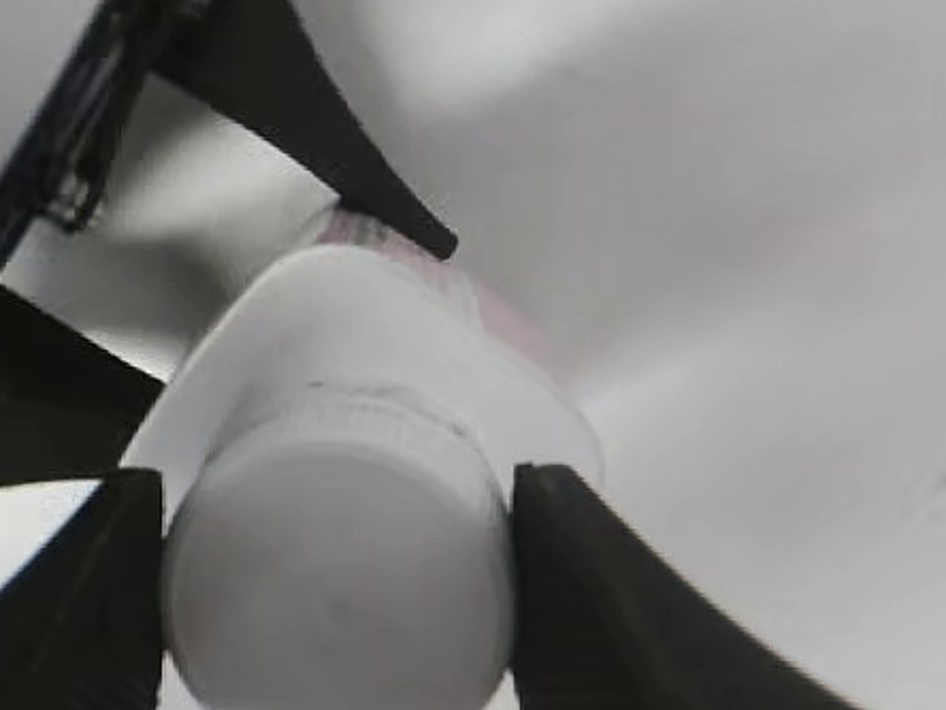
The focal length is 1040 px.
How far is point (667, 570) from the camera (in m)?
0.092
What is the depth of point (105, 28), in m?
0.163
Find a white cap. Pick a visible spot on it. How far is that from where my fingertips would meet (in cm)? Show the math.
Where the fingertips would meet: pixel (342, 545), depth ≈ 12.1 cm
White cap: pixel (339, 572), depth ≈ 10.8 cm
Forward = object depth − fingertip depth = 10.8 − 12.1 = -1.3 cm
Right of the fingertips ≈ 0.0 cm
Down from the fingertips ≈ 0.0 cm
Straight-line distance = √(forward² + right² + down²) = √((-1.3)² + 0.0² + 0.0²) = 1.3 cm
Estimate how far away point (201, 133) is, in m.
0.228
